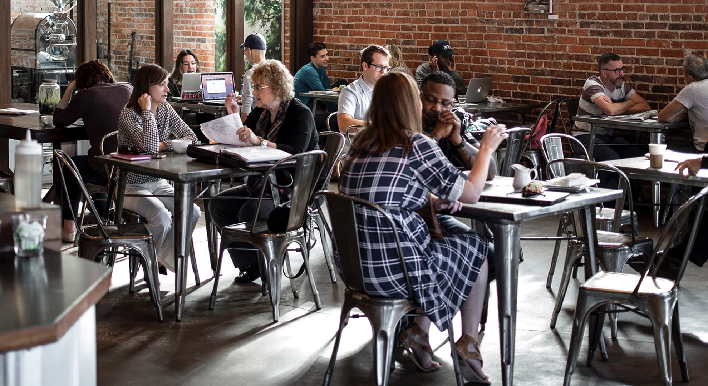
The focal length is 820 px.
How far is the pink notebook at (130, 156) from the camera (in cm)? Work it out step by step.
Edges: (109, 155), (151, 159)
Physical size ≈ 20.6 cm
Size in pixels = √((151 - 109)² + (159 - 155)²) = 42 px
Distance = focal length × physical size / size in pixels = 820 × 20.6 / 42 = 402.2 cm
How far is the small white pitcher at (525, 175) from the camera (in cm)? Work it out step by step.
Edges: (518, 163), (518, 191)
Physical size ≈ 10.9 cm
Size in pixels = 191 - 163 = 28 px
Distance = focal length × physical size / size in pixels = 820 × 10.9 / 28 = 319.2 cm
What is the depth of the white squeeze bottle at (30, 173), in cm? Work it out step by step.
Edges: (28, 129), (26, 208)
Physical size ≈ 21.2 cm
Size in pixels = √((28 - 26)² + (208 - 129)²) = 79 px
Distance = focal length × physical size / size in pixels = 820 × 21.2 / 79 = 220.1 cm
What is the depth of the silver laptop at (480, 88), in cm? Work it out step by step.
Edges: (464, 101), (492, 77)
Physical size ≈ 33.3 cm
Size in pixels = √((492 - 464)² + (101 - 77)²) = 37 px
Distance = focal length × physical size / size in pixels = 820 × 33.3 / 37 = 738.0 cm
